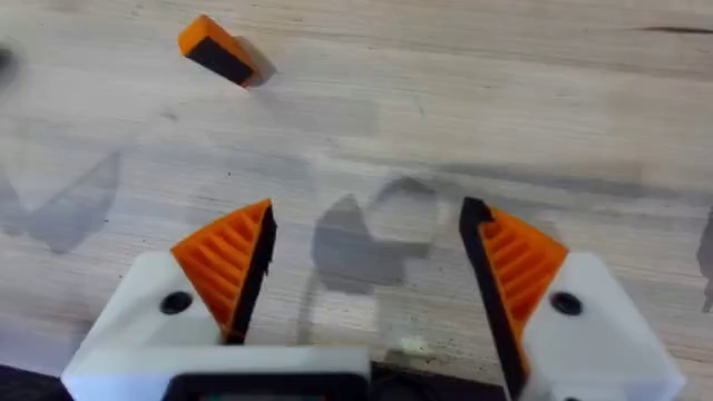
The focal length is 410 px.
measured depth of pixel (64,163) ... 34.8 cm
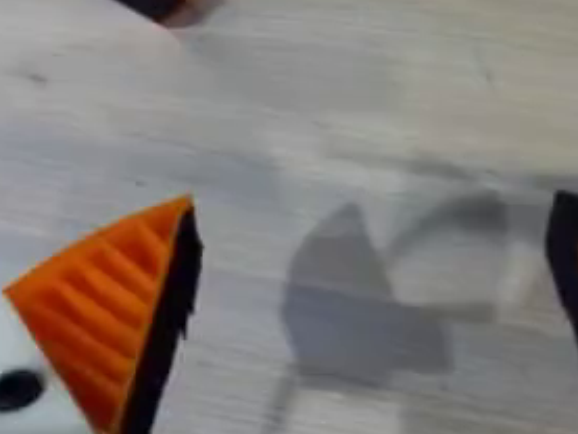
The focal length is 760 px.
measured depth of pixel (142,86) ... 34.6 cm
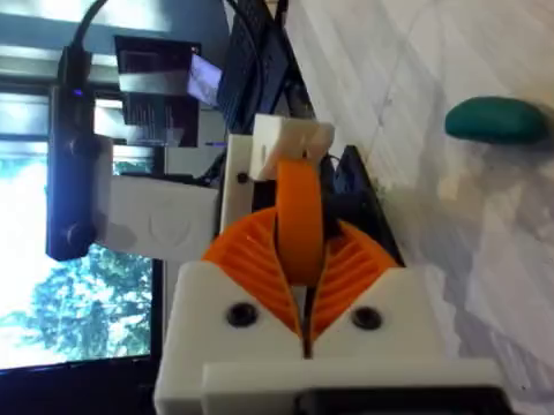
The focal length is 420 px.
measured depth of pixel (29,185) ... 363.8 cm
